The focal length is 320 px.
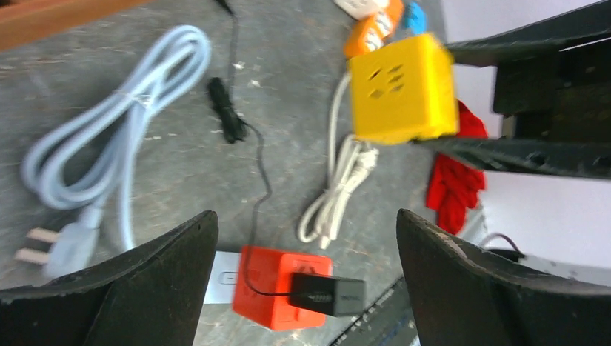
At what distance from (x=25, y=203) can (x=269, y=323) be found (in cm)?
18.8

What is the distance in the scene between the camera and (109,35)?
0.837 ft

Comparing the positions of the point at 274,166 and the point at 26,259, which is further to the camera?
the point at 274,166

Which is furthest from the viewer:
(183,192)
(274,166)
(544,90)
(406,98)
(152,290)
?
(274,166)

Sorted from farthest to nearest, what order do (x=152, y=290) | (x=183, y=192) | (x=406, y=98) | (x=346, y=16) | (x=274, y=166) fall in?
(x=346, y=16), (x=274, y=166), (x=183, y=192), (x=406, y=98), (x=152, y=290)

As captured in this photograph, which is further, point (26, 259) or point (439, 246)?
point (26, 259)

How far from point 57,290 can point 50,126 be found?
216 mm

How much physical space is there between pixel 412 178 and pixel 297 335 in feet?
1.116

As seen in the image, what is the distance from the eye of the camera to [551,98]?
22.3 centimetres

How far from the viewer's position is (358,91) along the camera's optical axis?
22.4 centimetres

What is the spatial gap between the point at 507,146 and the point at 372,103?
0.096m

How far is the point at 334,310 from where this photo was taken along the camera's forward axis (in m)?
0.219

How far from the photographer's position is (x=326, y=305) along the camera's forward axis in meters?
0.224

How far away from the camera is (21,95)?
21.6 cm

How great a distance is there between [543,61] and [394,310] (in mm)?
411

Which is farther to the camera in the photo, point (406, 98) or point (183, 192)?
point (183, 192)

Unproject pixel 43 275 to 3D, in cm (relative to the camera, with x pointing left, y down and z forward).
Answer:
(17.8, 7.0, 21.8)

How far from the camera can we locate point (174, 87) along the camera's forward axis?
27.6cm

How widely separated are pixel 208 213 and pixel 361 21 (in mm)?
434

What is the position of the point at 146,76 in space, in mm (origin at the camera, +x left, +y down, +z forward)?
(118, -71, 237)

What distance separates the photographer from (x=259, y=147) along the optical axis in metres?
0.349

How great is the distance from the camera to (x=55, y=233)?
209mm

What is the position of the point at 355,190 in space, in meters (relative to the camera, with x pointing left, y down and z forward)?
(-0.071, 0.025, 0.460)
